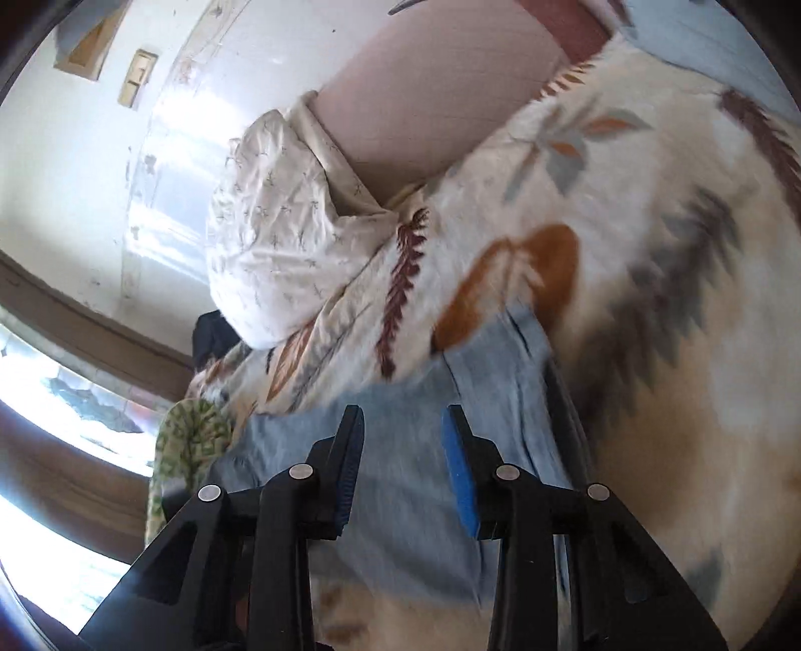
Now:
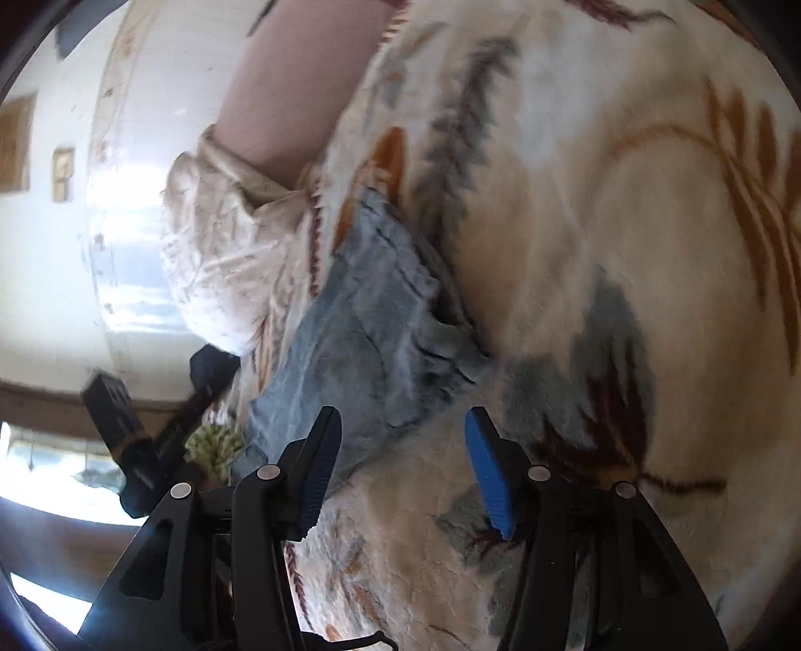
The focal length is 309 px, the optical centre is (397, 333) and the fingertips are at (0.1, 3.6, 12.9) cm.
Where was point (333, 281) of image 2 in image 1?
[429, 389]
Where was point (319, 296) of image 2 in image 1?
[398, 385]
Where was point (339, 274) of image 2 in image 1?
[440, 386]
